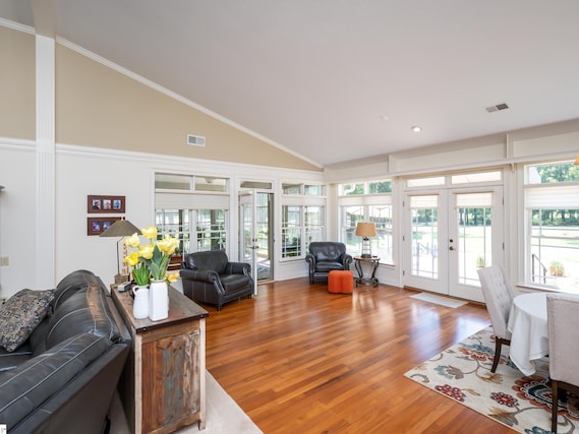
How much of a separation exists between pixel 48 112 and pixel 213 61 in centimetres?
247

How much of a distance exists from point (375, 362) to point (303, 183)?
4.87m

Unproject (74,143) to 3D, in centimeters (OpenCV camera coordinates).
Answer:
(-323, -110, 468)

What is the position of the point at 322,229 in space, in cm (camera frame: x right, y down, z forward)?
(85, 32, 769)

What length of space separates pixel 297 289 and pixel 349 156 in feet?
10.2

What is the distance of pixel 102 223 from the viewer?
487 centimetres

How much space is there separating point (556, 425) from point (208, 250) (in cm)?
525

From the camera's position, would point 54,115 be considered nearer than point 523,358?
No

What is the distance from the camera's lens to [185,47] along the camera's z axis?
4.04m

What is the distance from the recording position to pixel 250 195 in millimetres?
5948

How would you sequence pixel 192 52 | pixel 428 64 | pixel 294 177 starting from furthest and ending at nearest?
pixel 294 177 → pixel 192 52 → pixel 428 64

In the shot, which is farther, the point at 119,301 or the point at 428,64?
the point at 428,64

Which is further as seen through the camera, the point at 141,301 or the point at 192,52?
the point at 192,52

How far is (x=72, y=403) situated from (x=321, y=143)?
5.79 meters

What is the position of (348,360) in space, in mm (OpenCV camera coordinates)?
(620, 1498, 3107)

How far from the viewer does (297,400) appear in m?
2.46

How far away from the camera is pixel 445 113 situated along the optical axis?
4258 millimetres

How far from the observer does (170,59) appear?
4.45m

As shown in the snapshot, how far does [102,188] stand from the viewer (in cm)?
491

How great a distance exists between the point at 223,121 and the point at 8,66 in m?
3.09

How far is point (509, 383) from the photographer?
262 centimetres

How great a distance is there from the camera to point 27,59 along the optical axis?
4360mm

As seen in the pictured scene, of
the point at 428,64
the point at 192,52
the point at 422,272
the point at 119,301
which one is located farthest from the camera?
the point at 422,272
